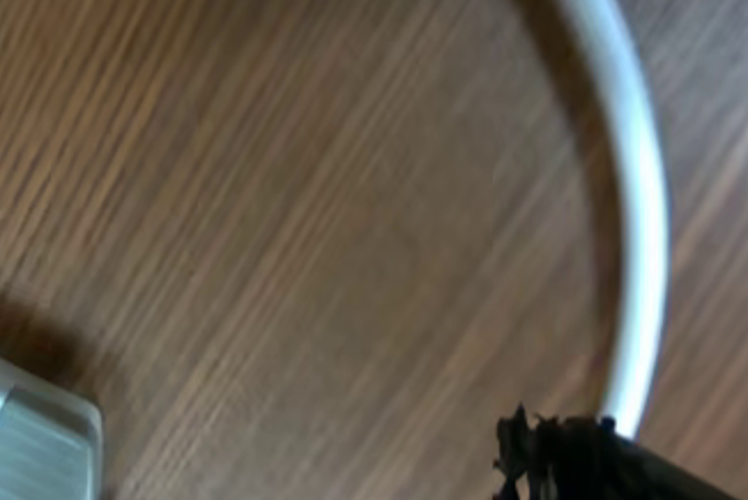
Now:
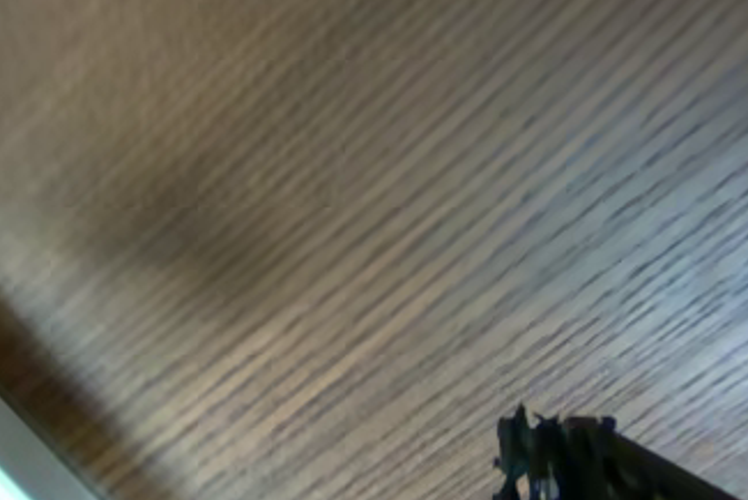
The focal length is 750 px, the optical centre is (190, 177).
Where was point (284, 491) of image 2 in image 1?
[115, 284]
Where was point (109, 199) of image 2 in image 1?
out of view
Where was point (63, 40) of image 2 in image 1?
out of view
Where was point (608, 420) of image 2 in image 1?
[342, 129]
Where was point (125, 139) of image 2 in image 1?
out of view
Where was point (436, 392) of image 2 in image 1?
[197, 159]
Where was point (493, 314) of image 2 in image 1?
[214, 79]
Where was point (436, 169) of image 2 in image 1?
out of view
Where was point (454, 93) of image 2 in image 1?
out of view
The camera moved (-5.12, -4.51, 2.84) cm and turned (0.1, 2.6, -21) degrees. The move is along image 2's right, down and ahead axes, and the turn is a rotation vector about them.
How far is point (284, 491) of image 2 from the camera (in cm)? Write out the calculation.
Match in image 1: (115, 284)
Lens distortion: small
With the camera's turn undone = (115, 284) rotated by (-0.1, -2.6, 21) degrees = (47, 246)
Parallax in y = 246 - 491 = -245 px
Pixels from centre = 246 - 177 = 69 px
Depth = (focal length × move down - pixels from centre × move ahead) / parallax = (750 × (-4.51) - 69 × 2.84) / (-245) = (-3382.5 - 195.96) / (-245) = -3578.46 / (-245) = 14.6 cm
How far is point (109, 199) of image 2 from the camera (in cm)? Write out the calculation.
Match in image 1: out of view, so can't triangulate
Depth by eye ≈ 13.7 cm
